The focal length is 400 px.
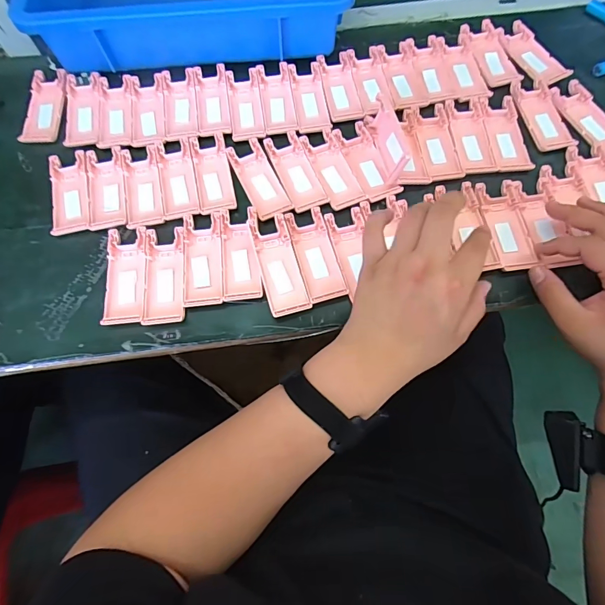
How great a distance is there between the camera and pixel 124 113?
0.48m

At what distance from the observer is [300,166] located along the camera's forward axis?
453 mm

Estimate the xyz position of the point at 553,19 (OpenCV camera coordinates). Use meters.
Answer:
(0.334, -0.377, 0.529)

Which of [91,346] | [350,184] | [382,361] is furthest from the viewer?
[350,184]

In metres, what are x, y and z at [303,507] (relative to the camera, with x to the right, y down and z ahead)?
(0.001, 0.199, 0.386)

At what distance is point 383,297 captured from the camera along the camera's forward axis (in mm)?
326

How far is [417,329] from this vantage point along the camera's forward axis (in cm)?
30.8

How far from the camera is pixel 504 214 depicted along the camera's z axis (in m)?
0.42

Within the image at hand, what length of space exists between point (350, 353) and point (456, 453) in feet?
0.72

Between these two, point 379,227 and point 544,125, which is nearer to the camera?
point 379,227

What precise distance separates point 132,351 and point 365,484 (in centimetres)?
28.4

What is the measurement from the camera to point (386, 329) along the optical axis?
1.042ft

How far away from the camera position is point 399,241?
331 mm

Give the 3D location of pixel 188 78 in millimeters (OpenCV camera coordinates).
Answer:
(-141, -278, 493)

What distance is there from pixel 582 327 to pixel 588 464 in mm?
134

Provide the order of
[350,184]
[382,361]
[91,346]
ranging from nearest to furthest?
1. [382,361]
2. [91,346]
3. [350,184]

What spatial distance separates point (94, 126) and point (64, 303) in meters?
0.23

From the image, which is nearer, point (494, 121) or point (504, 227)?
point (504, 227)

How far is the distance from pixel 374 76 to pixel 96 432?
1.869 ft

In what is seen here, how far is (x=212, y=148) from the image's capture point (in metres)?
0.46

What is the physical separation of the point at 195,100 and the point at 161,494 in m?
0.43

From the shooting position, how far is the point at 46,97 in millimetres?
486
